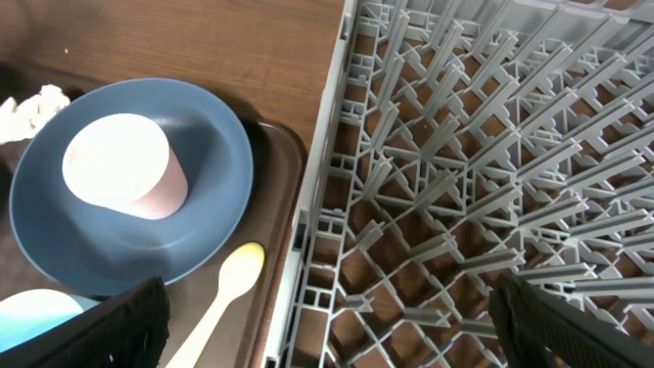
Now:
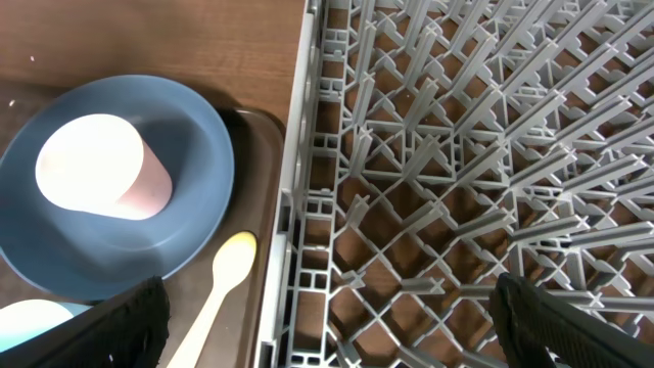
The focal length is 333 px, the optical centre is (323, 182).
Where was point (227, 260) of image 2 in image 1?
[234, 268]
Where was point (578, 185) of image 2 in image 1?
[586, 232]
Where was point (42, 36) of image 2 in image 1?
[79, 31]
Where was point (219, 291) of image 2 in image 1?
[222, 299]
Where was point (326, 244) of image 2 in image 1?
[333, 264]
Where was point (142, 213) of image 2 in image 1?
[157, 213]
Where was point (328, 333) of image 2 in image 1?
[327, 354]
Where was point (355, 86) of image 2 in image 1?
[375, 112]
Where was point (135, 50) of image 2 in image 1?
[166, 54]
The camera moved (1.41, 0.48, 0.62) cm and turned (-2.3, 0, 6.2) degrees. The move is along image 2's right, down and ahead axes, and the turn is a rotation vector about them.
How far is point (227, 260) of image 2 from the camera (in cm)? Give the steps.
Match in image 1: (234, 268)
Lens distortion: small
Corrected for the turn = (234, 268) rotated by (2.3, 0, -6.2) degrees = (244, 263)
Parallax in x = 244 - 227 = 17 px
Pixels from centre = 244 - 323 = -79 px
Depth = (focal length × move right - pixels from centre × move ahead) / parallax = (333 × 1.41 - (-79) × 0.62) / 17 = (469.53 - (-48.98)) / 17 = 518.51 / 17 = 30.5 cm
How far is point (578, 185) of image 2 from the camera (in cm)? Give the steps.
Match in image 1: (586, 232)
Lens distortion: small
Corrected for the turn = (586, 232) rotated by (2.3, 0, -6.2) degrees = (588, 190)
Parallax in x = 588 - 578 = 10 px
Pixels from centre = 588 - 323 = 265 px
Depth = (focal length × move right - pixels from centre × move ahead) / parallax = (333 × 1.41 - 265 × 0.62) / 10 = (469.53 - 164.3) / 10 = 305.23 / 10 = 30.5 cm
